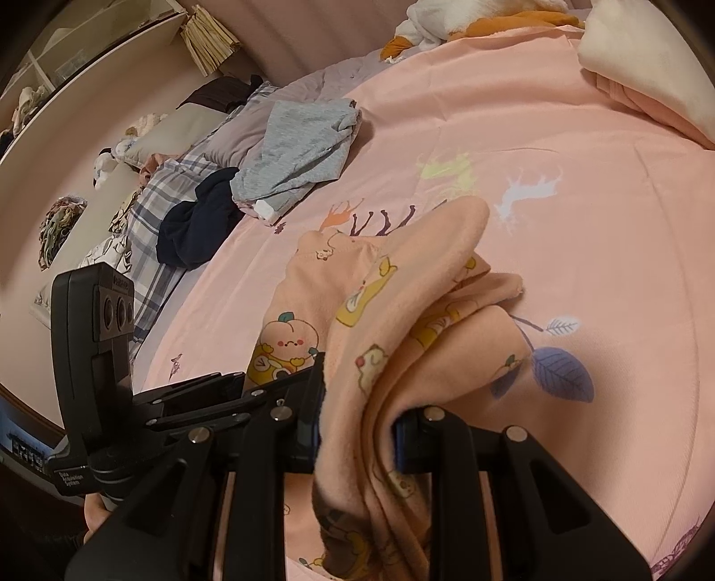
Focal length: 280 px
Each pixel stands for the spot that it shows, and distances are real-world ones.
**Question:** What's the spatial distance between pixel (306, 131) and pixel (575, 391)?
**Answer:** 0.512 m

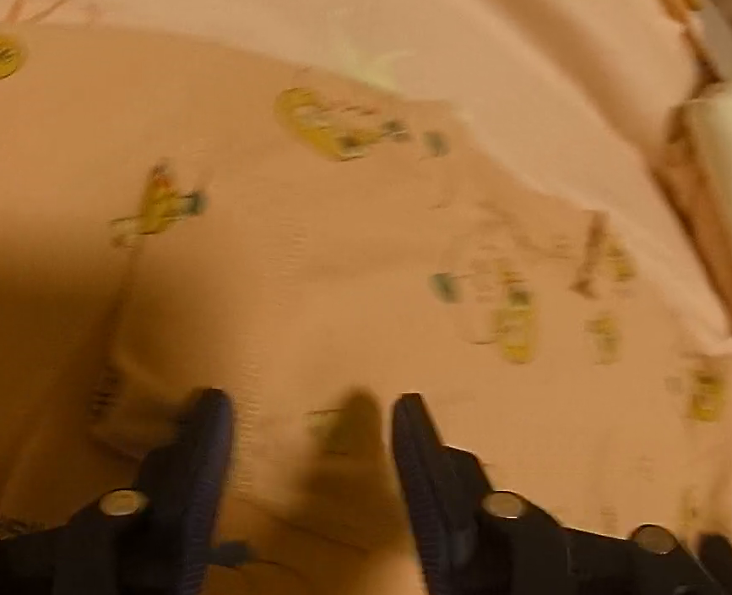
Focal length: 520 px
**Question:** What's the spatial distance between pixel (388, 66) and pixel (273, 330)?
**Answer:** 0.128 m

